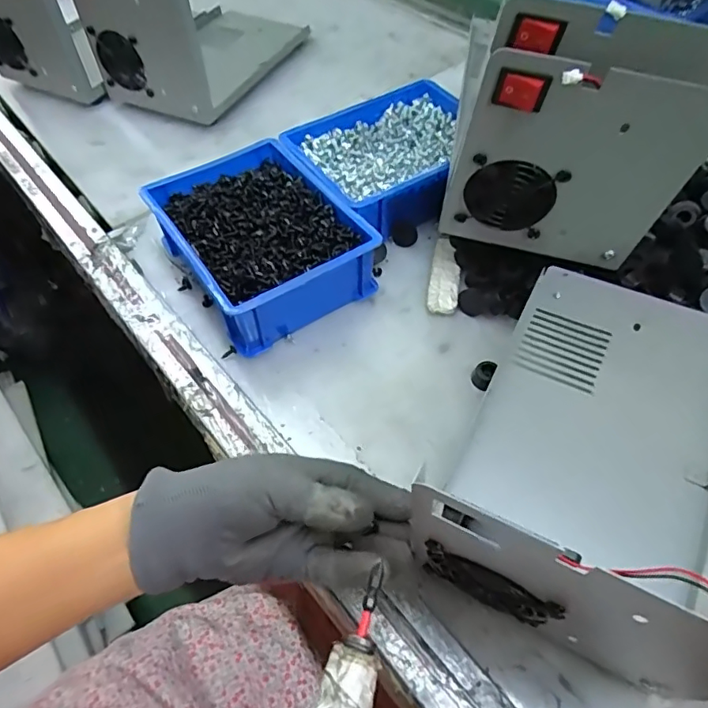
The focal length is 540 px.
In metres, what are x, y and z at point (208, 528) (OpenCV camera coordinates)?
(-0.080, 0.096, 0.295)

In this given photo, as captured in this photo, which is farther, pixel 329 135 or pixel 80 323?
pixel 80 323

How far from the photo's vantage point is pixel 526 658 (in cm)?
31.9

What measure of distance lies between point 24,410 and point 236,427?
875 millimetres

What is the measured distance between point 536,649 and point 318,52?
30.54 inches

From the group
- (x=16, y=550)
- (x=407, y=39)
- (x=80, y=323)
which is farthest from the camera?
(x=80, y=323)

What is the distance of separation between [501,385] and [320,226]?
209 mm

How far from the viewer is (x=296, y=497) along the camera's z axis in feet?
0.999

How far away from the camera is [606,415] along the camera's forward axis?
1.252 feet

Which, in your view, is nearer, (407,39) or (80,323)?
(407,39)

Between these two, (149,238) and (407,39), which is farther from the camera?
(407,39)

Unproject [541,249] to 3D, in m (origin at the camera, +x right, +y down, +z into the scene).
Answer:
(0.156, -0.087, 0.447)

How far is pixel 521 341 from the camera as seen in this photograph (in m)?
0.423

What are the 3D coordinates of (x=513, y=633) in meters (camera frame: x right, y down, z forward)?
(0.097, 0.170, 0.328)

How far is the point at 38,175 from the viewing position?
0.636 metres

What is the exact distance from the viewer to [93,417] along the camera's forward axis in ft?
4.590

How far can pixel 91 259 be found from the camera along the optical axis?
532mm

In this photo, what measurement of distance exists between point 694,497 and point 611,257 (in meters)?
0.196

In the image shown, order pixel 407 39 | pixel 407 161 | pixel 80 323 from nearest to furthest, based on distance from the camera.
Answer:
1. pixel 407 161
2. pixel 407 39
3. pixel 80 323

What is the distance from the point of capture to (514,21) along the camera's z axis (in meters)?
0.334

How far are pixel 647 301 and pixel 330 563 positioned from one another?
320 mm

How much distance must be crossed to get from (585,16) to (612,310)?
209mm

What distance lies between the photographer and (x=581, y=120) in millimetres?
348
